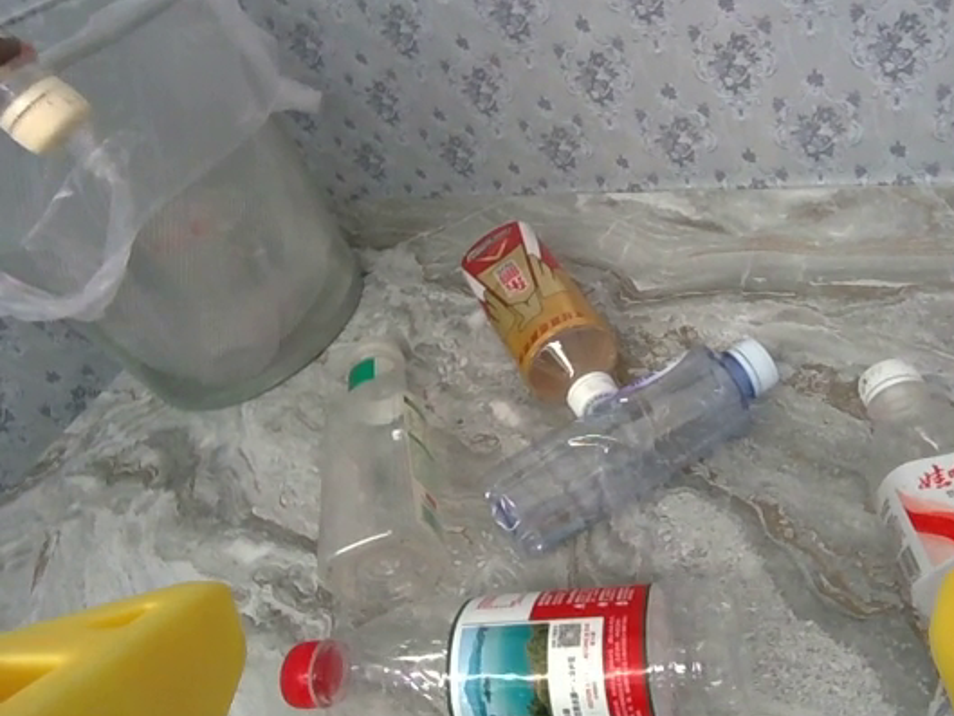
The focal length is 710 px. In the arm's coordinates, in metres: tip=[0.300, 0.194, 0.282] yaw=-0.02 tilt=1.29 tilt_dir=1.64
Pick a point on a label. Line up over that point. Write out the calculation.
Label: at (543, 662)
Going straight down, the gripper lands: below the image
Offset right in the image ~ -0.079 m
Offset up in the image ~ 0.086 m
Image right, in the arm's axes = (cos(yaw), sin(yaw)) = (cos(-0.02), sin(-0.02)) = (1.000, -0.020)
Image up, in the arm's axes = (-sin(yaw), cos(yaw)) = (0.020, 1.000)
Move = offset right * image right + offset up * image up = -0.079 * (1.000, -0.020) + 0.086 * (0.020, 1.000) = (-0.077, 0.088) m
New position = tip + move = (0.300, 0.194) + (-0.077, 0.088) = (0.223, 0.282) m
Distance to move = sqrt((-0.077)**2 + 0.088**2) = 0.117 m
Lined up before the move (within 0.02 m)? 0.117 >= 0.02, so no
